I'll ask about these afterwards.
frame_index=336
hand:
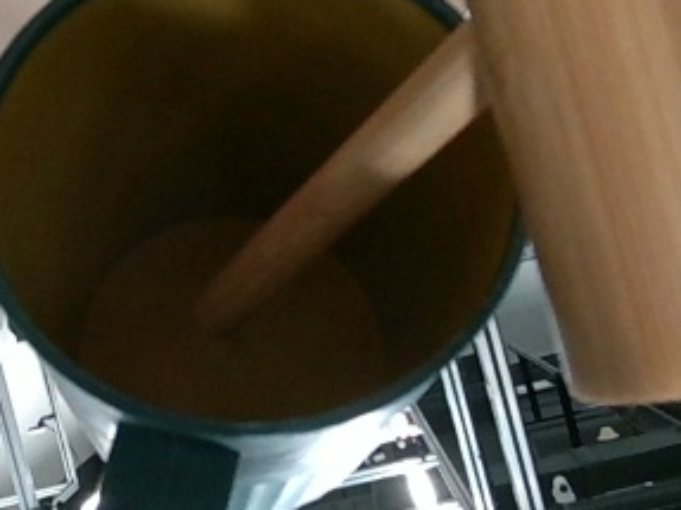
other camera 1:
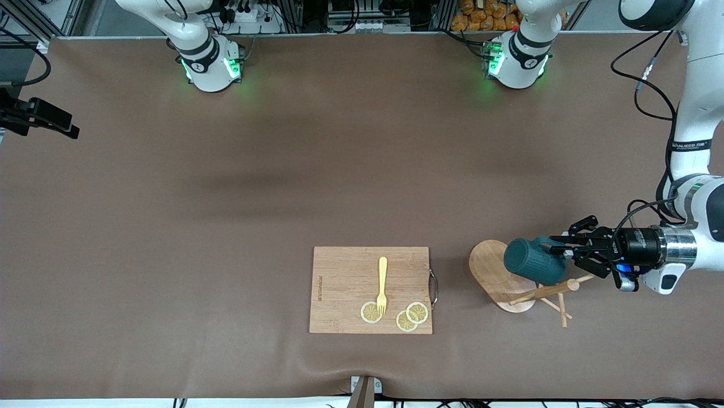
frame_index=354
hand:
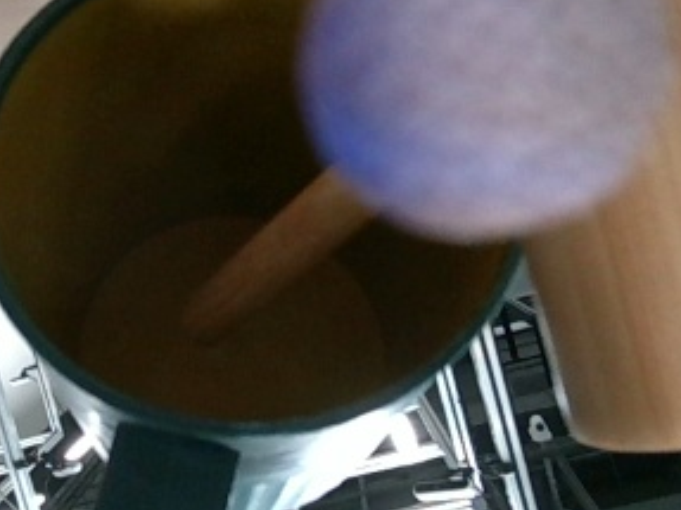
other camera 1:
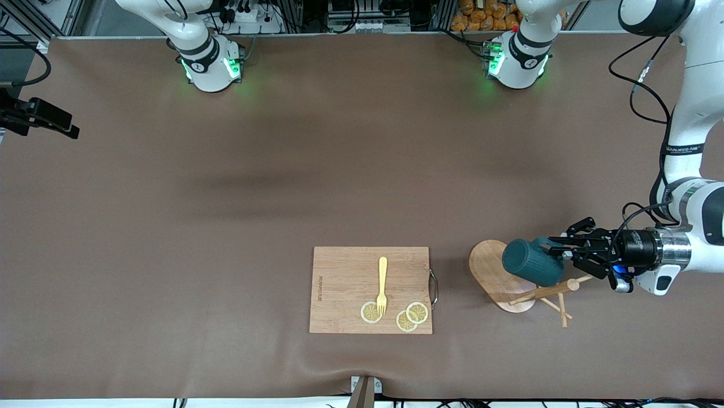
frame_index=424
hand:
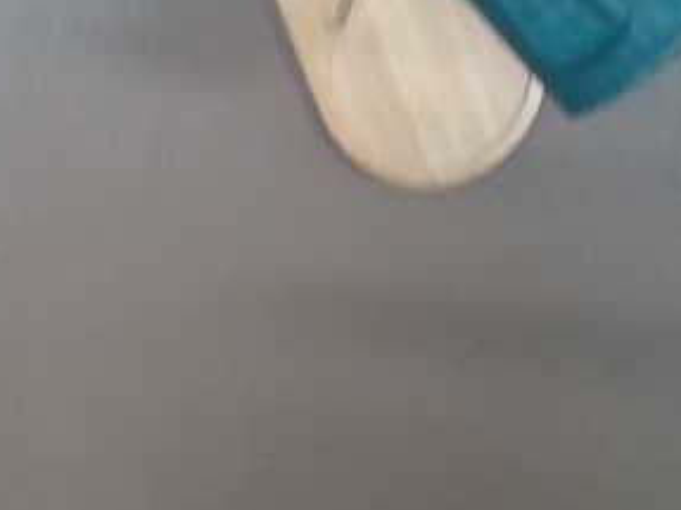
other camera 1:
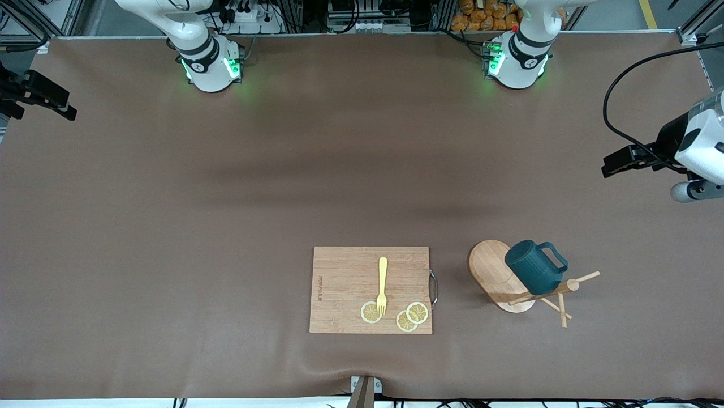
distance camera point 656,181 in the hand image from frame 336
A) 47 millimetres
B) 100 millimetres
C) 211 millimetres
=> B
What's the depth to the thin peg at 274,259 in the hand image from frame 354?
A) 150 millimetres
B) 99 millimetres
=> A
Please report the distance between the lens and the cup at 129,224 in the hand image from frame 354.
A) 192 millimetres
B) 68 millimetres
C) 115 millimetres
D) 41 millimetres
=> A
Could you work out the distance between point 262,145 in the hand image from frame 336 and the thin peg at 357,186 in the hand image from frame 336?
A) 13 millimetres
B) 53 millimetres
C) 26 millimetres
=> B
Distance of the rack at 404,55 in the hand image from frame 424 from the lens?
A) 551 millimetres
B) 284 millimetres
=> A
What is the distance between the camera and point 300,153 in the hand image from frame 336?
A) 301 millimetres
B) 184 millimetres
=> B
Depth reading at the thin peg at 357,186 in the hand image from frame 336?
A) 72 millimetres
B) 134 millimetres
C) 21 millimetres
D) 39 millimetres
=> B
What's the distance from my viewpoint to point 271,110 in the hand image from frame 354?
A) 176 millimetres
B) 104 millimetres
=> A
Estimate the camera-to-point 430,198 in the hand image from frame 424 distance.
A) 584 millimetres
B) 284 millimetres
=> A
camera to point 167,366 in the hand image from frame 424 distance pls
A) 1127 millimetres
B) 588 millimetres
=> B
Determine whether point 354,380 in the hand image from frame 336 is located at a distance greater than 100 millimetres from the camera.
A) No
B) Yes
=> B
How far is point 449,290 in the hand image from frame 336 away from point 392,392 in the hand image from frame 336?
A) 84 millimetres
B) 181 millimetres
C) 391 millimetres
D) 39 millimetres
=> D
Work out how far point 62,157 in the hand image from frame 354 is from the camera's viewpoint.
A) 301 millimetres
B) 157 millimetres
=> B
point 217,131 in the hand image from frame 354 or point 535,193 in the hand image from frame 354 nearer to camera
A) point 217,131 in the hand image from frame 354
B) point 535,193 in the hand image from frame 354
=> B
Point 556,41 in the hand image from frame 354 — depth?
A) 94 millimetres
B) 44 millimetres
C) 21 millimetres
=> A
